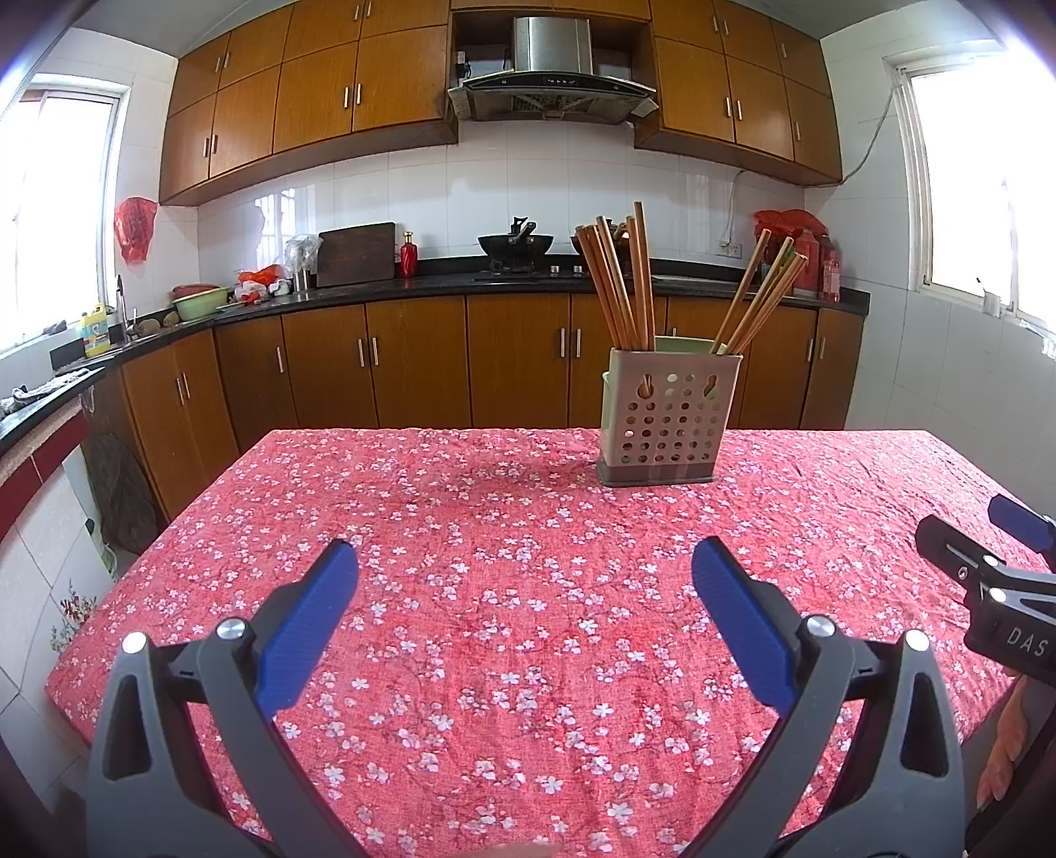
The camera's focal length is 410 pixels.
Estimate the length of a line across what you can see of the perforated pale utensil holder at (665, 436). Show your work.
Actual size ≈ 15.6 cm
Edge pixels: (664, 484), (673, 337)
Apparent size = √((673 - 664)² + (484 - 337)²) = 147 px
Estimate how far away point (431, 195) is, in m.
1.727
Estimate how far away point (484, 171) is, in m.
1.696
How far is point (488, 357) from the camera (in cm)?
149.7
